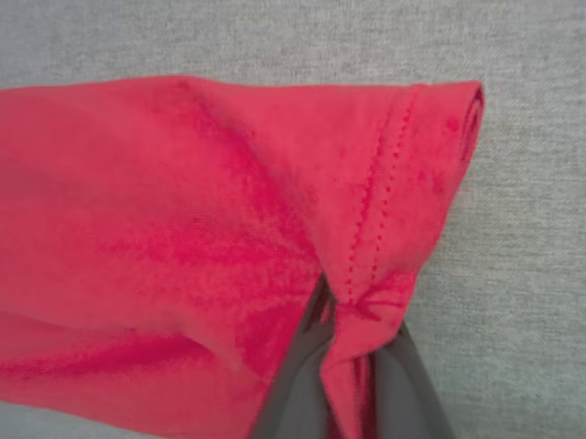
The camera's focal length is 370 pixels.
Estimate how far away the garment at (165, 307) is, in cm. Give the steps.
Actual size ≈ 13.3 cm
Edges: (163, 435), (170, 76)
Size in the image = sqrt((170 - 163)^2 + (435 - 76)^2) = 359 px
Depth = focal length * actual size / size in the image = 370 * 13.3 / 359 = 13.7 cm
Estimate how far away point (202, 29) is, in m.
0.134
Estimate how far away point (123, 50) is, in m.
0.143
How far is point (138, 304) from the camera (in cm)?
13.3
